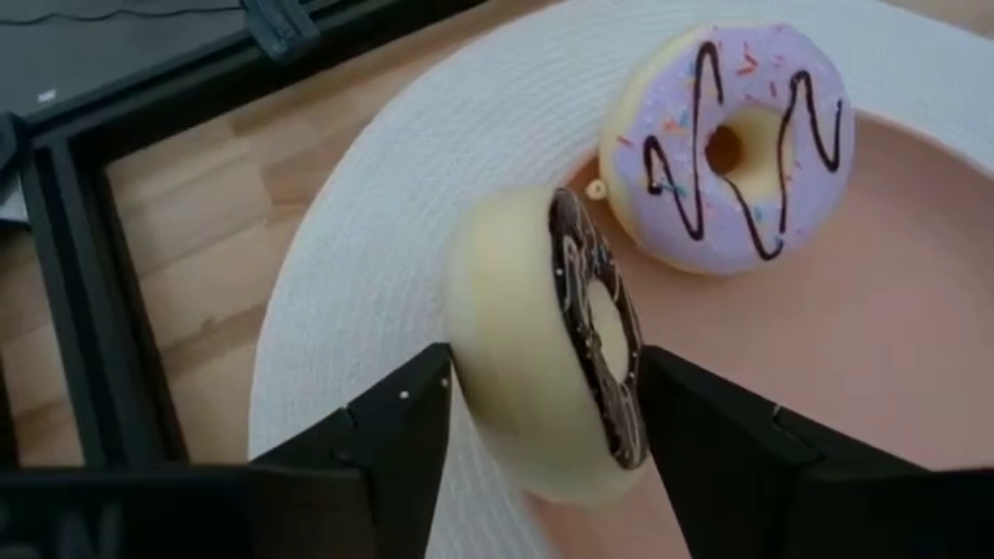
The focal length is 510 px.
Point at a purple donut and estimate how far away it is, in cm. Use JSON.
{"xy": [730, 142], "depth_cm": 16.4}
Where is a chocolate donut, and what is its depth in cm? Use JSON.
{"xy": [575, 357], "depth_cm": 9.3}
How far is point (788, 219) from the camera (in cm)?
16.3
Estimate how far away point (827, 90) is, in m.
0.159
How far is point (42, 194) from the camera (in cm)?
19.9
